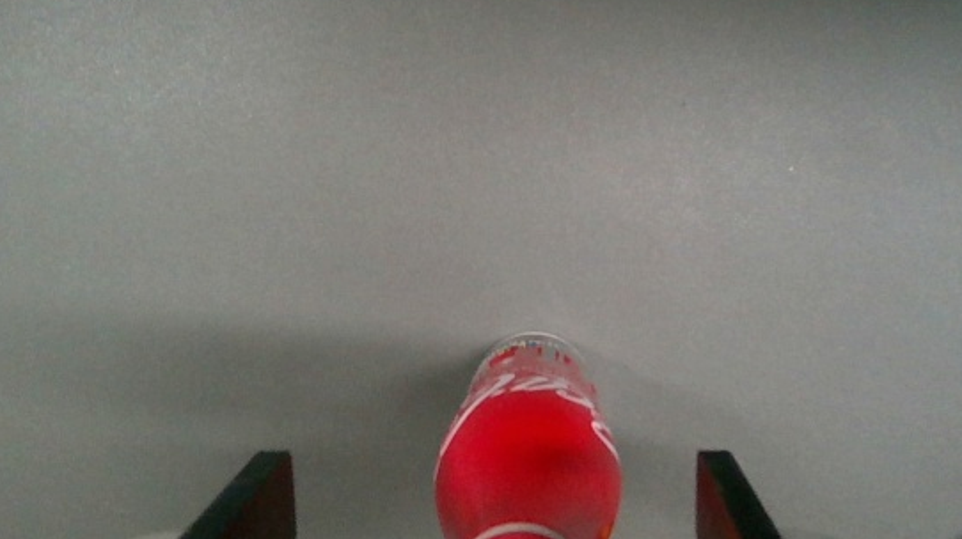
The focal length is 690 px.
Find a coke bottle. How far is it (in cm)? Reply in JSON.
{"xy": [526, 486], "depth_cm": 15.6}
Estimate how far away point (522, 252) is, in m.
0.295
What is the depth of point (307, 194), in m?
0.295
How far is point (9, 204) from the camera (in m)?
0.296
